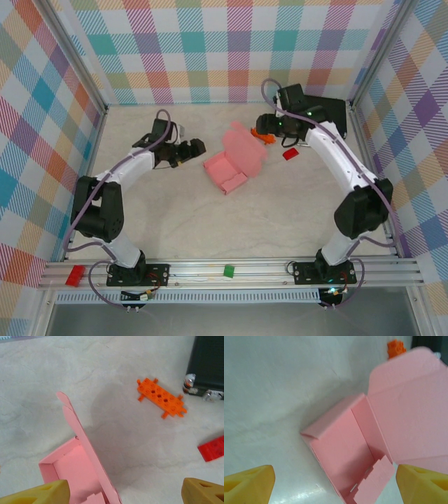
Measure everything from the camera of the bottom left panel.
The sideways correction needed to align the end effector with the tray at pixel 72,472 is 11.9 cm to the left.
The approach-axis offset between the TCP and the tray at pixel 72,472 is 20.3 cm.
